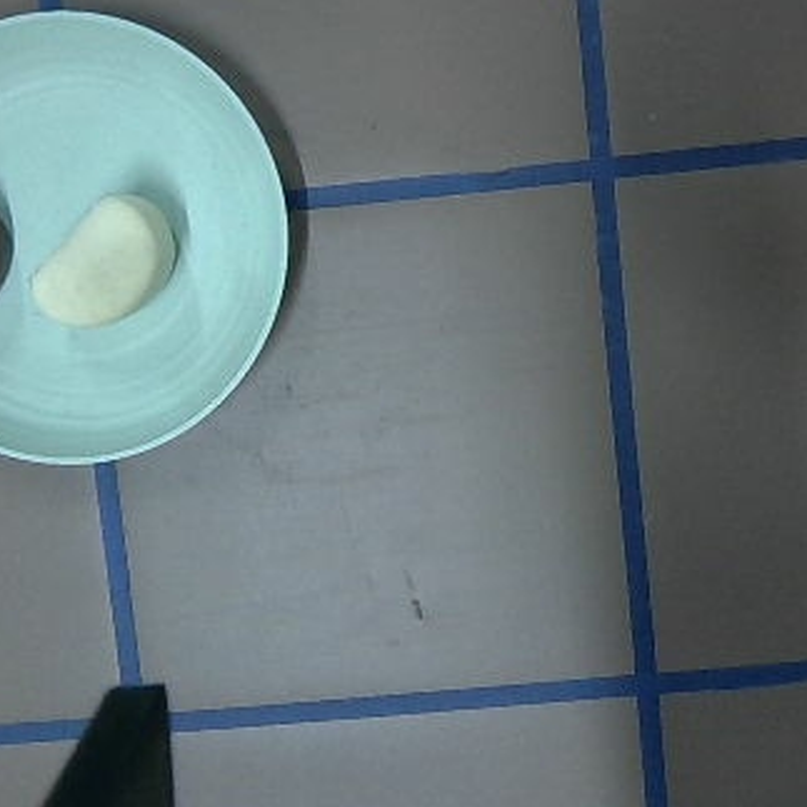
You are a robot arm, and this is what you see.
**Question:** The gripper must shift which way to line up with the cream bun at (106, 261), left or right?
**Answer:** Easy: left.

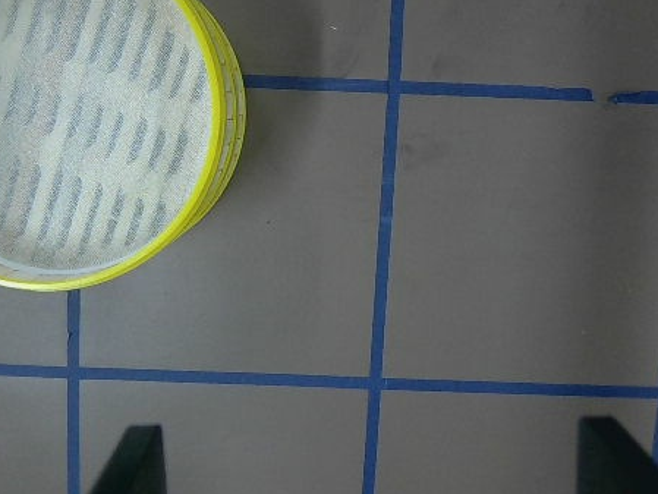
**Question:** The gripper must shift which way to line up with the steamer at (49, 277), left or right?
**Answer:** Easy: left.

